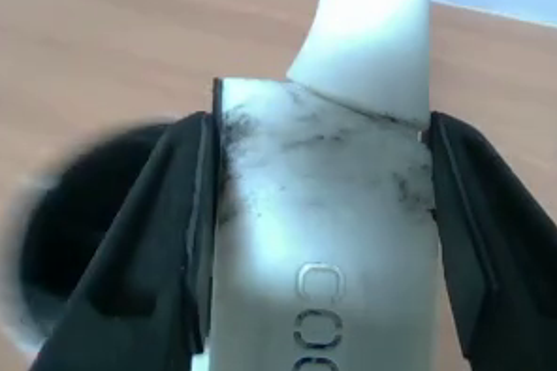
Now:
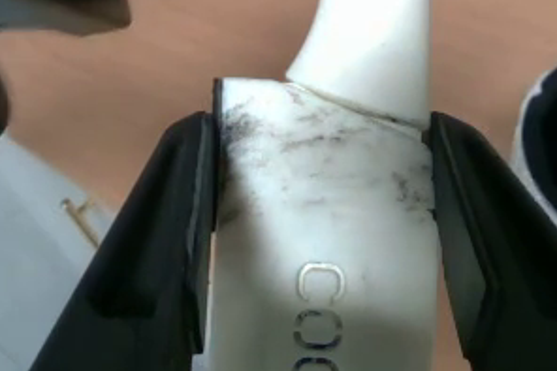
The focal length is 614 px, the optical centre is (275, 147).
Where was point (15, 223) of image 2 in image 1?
out of view
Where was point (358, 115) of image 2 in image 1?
moved
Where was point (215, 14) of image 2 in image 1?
out of view
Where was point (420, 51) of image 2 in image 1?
moved
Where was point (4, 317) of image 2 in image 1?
out of view
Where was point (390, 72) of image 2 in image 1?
moved
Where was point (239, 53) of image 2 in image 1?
out of view
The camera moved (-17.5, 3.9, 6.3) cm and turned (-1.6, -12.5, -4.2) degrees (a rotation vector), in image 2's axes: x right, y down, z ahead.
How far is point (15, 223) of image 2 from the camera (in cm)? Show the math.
Same point in image 1: out of view, so can't triangulate
Depth ≈ 108.1 cm
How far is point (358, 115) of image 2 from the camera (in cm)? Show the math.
Same point in image 1: it moved, so can't triangulate
Depth ≈ 13.3 cm
